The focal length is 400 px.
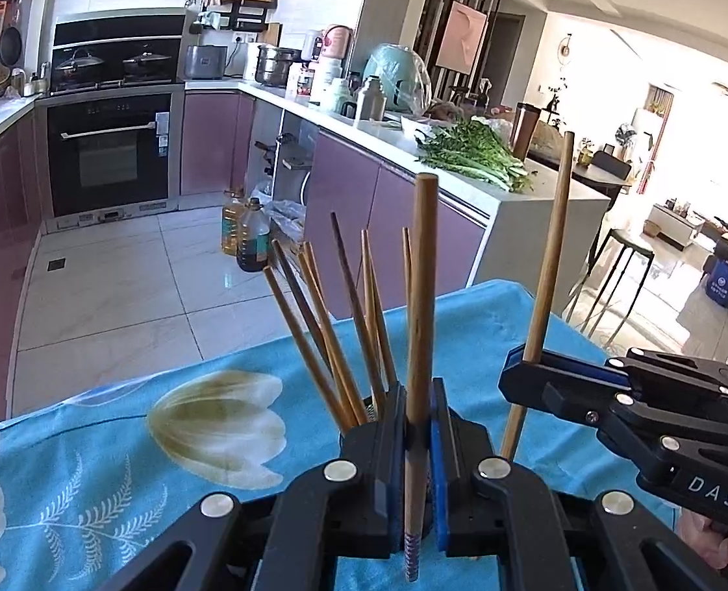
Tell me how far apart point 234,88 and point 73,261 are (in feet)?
4.191

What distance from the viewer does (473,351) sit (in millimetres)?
476

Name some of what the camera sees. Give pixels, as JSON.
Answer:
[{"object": "blue flowered tablecloth", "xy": [85, 494]}]

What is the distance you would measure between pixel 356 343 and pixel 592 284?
2.875 m

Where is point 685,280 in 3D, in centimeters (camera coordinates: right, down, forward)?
(336.7, -14.8, 321.8)

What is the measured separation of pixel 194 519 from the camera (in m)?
0.064

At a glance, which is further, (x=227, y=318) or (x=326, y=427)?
(x=227, y=318)

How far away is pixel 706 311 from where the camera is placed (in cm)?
265.6

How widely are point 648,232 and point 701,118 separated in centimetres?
204.2

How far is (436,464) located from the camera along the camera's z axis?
83 mm

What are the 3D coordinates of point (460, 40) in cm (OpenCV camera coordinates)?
(86.8, -248.3, 322.7)

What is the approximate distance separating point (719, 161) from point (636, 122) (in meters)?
1.473

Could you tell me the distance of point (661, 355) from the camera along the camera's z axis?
0.159m

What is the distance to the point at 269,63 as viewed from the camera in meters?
1.826

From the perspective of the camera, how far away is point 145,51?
1803 millimetres

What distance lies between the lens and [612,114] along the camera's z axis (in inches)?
178.93

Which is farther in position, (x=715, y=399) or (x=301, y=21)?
(x=301, y=21)
